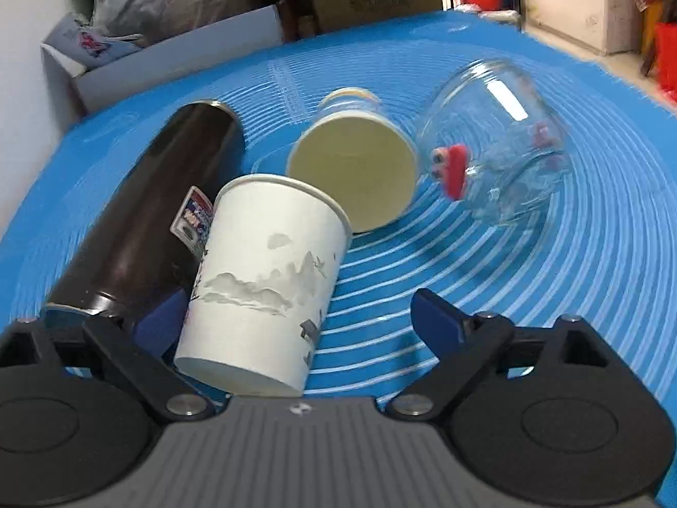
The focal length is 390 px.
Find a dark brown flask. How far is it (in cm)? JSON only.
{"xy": [146, 225], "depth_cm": 16.7}
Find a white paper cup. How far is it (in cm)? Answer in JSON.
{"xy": [264, 292], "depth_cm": 13.0}
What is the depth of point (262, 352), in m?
0.121
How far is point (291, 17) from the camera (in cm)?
58.3
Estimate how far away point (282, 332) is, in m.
0.127
